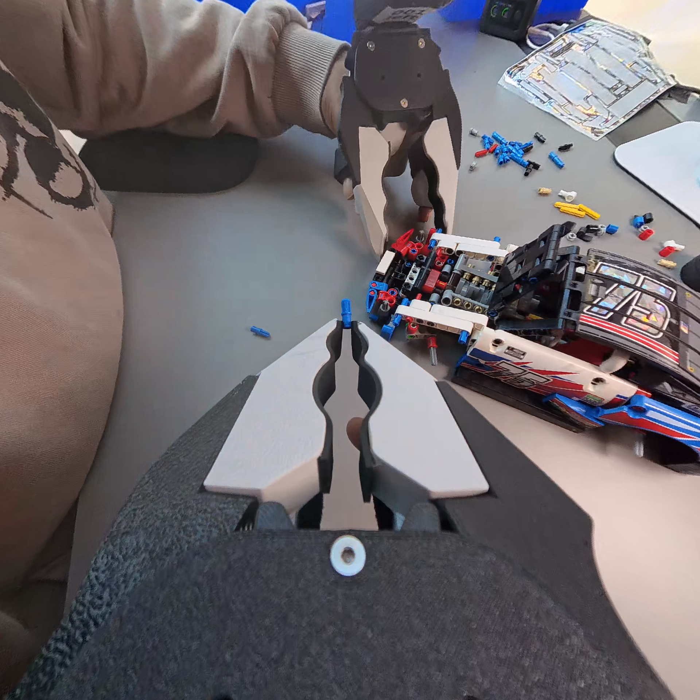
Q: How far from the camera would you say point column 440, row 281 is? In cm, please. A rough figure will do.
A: Around 24 centimetres
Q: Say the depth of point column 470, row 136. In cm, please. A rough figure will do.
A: Around 36 centimetres
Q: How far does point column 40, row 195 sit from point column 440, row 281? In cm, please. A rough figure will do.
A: Around 30 centimetres
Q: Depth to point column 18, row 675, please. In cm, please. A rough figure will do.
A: Around 16 centimetres
